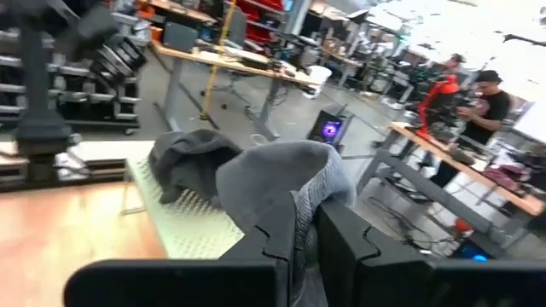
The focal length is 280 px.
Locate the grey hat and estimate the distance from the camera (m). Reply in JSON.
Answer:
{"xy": [297, 200], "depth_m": 0.093}

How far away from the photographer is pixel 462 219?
7.303 ft

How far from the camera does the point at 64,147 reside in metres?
0.582

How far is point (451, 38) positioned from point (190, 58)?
4.804m

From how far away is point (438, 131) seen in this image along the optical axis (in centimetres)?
259.3

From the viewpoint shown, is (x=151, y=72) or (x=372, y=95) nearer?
(x=151, y=72)

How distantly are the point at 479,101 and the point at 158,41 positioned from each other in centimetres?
297.6

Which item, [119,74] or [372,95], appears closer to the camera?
[119,74]

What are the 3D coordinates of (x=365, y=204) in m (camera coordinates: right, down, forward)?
(0.931, 0.500, 2.802)

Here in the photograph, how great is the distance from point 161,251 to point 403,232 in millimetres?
2555

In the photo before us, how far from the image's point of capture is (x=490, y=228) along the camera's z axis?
204.5 cm

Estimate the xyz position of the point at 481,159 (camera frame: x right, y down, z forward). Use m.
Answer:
(1.802, 0.034, 2.369)

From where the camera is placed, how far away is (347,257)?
2.51 inches

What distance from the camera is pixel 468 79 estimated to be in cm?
265.9

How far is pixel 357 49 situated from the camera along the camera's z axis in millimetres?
5804

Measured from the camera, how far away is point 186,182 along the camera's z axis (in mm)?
473

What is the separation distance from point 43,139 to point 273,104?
276.7 cm

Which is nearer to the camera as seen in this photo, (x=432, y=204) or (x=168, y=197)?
(x=168, y=197)
